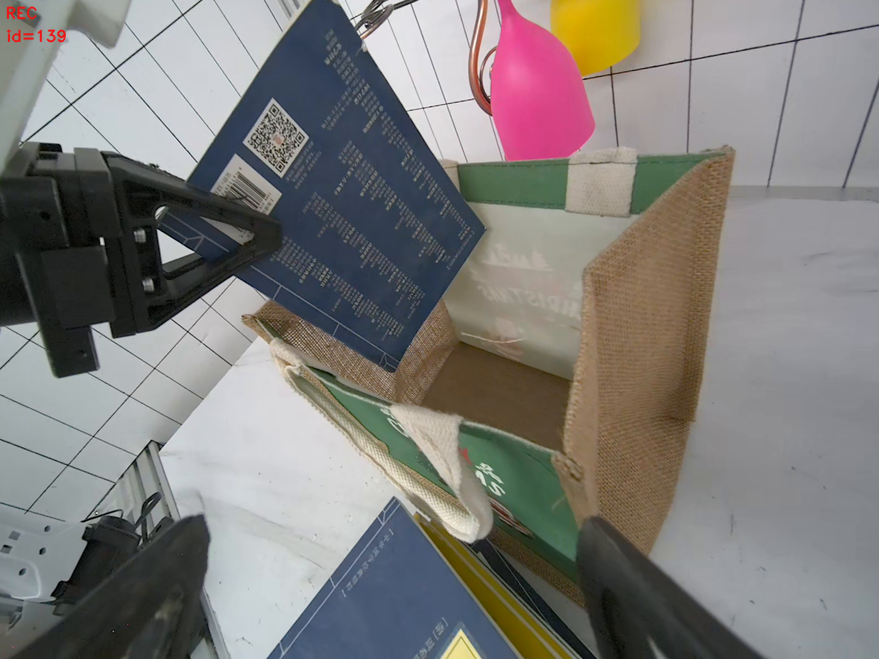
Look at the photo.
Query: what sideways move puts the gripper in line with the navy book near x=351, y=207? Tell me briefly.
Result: Around 0.025 m left.
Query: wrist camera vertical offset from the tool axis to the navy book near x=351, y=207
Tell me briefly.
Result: Just 0.044 m up.
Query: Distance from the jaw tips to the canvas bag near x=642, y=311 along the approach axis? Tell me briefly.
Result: Approximately 0.123 m.
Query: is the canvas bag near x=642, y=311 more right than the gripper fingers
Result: Yep.
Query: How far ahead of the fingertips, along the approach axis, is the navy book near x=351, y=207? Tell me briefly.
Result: Around 0.168 m forward.
